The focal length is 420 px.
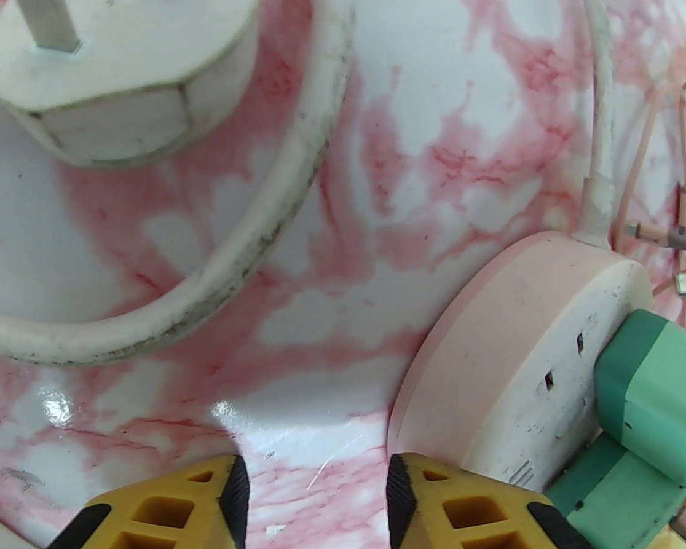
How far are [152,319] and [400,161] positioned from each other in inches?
2.26

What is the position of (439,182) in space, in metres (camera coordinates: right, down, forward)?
(0.021, -0.020, 0.089)

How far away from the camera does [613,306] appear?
9.1 cm

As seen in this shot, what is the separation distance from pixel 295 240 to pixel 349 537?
0.354 feet

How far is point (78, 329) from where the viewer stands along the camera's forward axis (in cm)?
6.4

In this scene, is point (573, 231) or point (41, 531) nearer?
point (41, 531)

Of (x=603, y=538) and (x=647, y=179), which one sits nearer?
(x=603, y=538)

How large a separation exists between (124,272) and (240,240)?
0.86 inches

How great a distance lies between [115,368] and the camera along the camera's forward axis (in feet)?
0.230

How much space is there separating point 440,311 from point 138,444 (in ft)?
0.257

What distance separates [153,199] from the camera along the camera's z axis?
0.211ft

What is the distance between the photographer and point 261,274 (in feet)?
0.255

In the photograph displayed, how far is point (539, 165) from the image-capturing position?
103mm

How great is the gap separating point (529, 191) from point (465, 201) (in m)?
0.025

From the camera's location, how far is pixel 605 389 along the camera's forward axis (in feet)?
0.313

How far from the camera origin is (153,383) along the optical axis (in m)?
0.075

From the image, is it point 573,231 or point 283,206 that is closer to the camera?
point 283,206

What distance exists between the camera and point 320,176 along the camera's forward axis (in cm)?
7.6

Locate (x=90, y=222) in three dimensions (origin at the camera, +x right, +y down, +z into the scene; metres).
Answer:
(-0.043, -0.009, 0.060)

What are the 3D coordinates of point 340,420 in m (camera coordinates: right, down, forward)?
(0.000, 0.036, 0.099)

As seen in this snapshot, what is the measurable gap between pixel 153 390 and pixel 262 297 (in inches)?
1.17

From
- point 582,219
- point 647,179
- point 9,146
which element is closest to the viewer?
point 9,146

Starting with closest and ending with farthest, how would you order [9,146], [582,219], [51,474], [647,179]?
[9,146], [51,474], [582,219], [647,179]
